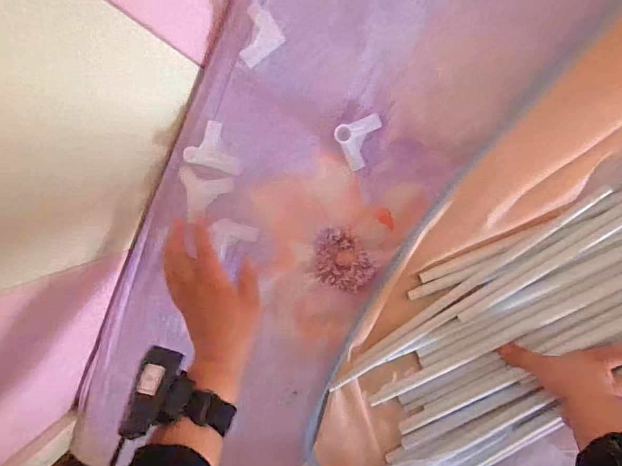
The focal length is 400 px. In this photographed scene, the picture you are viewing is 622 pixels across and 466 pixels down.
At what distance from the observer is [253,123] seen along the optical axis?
0.470m

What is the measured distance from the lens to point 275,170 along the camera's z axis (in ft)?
1.562

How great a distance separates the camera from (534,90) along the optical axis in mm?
422

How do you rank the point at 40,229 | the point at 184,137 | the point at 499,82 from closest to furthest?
1. the point at 40,229
2. the point at 499,82
3. the point at 184,137

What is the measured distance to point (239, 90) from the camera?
0.465 m

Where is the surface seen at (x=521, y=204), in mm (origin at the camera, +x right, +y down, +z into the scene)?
(230, -31, 423)

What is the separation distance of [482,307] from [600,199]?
17.3 centimetres

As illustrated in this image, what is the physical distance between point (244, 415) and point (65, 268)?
10.92 inches

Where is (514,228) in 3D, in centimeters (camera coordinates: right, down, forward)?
(22.7, -0.6, 43.2)

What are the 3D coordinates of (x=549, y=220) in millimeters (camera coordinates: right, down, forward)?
(265, -14, 429)

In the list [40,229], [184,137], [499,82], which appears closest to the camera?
[40,229]

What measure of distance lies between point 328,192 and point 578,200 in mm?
276

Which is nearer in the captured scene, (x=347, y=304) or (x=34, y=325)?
(x=34, y=325)

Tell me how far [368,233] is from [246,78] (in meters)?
0.231

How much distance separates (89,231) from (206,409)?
21.8 centimetres

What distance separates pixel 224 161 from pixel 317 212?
4.91 inches

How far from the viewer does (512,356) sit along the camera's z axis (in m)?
0.468

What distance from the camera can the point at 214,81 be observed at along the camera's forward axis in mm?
471

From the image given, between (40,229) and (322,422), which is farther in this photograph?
(322,422)

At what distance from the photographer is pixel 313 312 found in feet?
1.639

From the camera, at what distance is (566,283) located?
0.449 m

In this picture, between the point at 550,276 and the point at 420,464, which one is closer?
the point at 550,276

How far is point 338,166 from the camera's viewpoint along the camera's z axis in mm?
464
